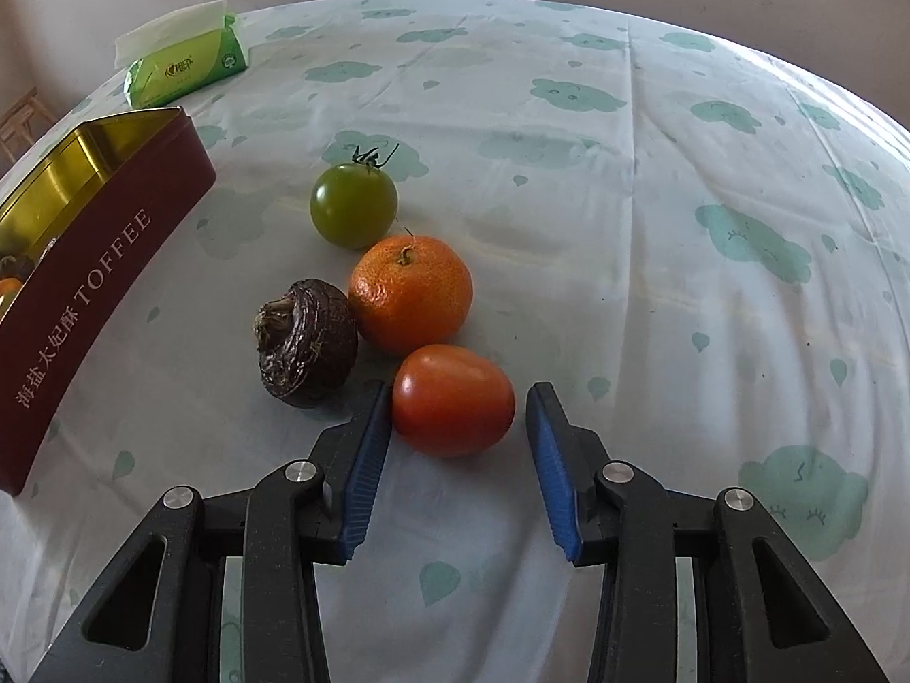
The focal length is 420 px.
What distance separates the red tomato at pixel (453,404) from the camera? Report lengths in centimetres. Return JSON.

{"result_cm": 10.1}

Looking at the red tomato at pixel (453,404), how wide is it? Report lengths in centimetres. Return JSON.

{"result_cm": 3.2}

